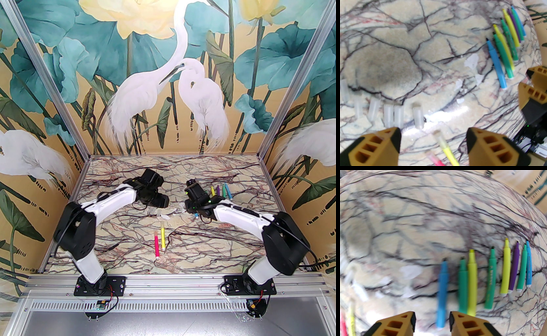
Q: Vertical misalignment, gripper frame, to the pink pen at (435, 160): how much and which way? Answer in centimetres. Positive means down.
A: +14.7
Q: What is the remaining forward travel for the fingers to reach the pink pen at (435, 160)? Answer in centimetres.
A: 1.9
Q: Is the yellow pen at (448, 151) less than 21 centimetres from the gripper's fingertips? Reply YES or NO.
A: YES
